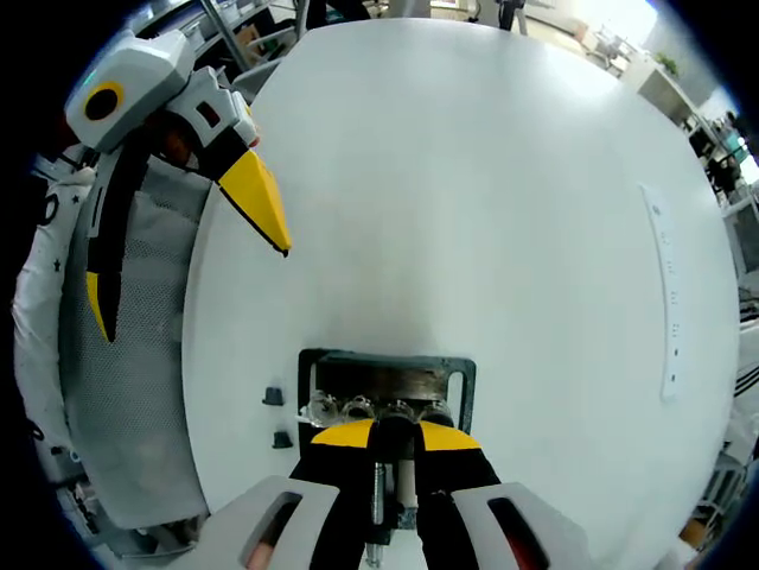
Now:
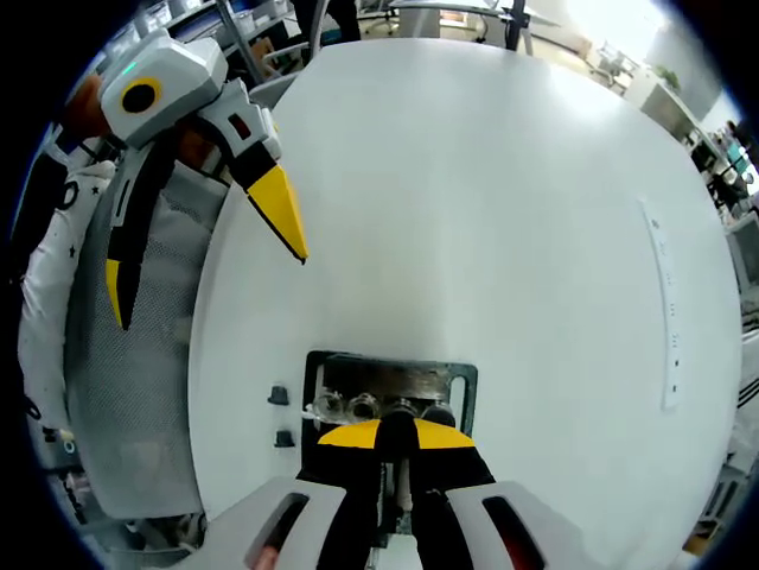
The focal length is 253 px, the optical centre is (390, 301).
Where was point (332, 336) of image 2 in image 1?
[324, 332]
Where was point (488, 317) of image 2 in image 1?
[485, 310]
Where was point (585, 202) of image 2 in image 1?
[585, 188]
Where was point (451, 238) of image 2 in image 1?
[445, 226]
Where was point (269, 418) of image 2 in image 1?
[265, 419]
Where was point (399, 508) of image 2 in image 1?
[399, 505]
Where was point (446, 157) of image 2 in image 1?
[439, 140]
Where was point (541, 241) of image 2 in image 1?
[540, 229]
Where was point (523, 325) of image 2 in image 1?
[522, 318]
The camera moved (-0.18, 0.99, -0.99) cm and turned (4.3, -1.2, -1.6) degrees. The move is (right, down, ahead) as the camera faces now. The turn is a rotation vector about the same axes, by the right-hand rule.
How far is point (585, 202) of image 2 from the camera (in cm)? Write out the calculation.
Same point in image 1: (585, 188)
Lens distortion: too large to triangulate
Estimated depth ~ 21.7 cm
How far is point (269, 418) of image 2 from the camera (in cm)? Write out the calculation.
Same point in image 1: (265, 419)
Lens distortion: too large to triangulate
Estimated depth ~ 19.4 cm
